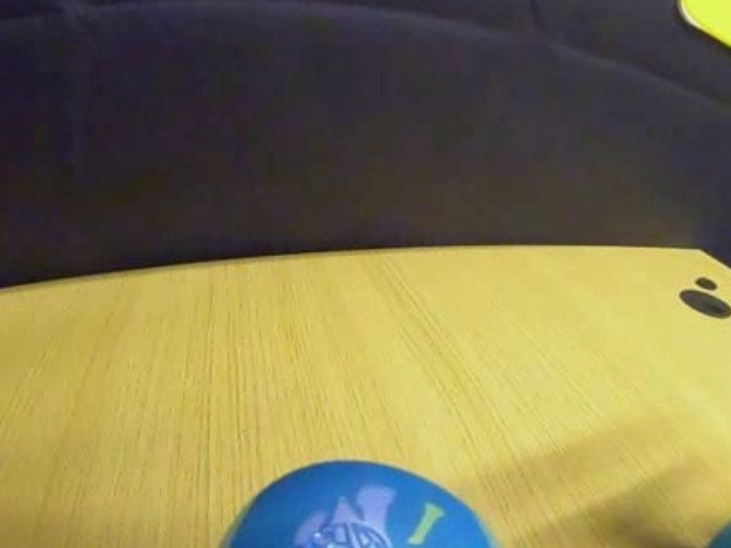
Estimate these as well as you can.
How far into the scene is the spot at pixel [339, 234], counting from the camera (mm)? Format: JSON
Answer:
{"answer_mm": 446}
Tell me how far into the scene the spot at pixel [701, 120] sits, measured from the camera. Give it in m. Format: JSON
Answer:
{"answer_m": 0.438}
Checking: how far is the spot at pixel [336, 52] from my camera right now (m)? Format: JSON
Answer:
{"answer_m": 0.345}
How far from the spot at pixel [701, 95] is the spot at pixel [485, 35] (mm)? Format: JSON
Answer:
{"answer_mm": 241}
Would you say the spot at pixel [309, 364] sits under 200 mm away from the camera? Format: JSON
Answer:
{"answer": false}
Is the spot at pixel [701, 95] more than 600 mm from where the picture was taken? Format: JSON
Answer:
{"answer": false}
